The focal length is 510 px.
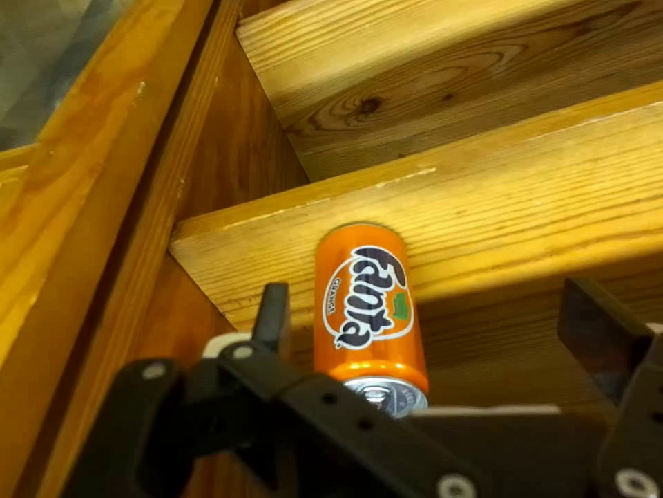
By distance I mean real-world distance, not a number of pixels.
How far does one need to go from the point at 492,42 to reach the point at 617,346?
55.1 centimetres

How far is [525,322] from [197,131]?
0.882 ft

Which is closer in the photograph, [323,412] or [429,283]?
[323,412]

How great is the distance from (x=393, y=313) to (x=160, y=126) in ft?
0.576

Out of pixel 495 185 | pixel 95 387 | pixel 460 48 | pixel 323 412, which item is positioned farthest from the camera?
pixel 460 48

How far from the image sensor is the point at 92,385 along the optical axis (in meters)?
0.207

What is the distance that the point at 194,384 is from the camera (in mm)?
113

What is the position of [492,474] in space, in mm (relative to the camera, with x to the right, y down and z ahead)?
(26, 36, 82)

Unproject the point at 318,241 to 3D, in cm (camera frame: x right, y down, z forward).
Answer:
(-0.8, -0.5, 31.0)

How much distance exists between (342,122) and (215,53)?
10.20 inches

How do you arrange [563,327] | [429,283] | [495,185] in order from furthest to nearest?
1. [429,283]
2. [495,185]
3. [563,327]

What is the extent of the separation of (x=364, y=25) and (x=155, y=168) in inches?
15.28

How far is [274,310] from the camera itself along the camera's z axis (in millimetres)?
138

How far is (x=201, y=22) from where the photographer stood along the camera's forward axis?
15.82 inches

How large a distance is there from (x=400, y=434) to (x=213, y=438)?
0.054 m

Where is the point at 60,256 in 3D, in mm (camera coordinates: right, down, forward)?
(-109, 3, 203)

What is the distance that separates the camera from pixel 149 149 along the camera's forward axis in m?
0.284

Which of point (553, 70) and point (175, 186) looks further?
point (553, 70)

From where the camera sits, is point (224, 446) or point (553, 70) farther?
point (553, 70)

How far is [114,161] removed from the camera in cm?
25.0

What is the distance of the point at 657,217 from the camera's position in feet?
0.980

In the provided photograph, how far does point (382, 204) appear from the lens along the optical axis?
0.293m

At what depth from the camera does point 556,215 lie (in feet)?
0.982
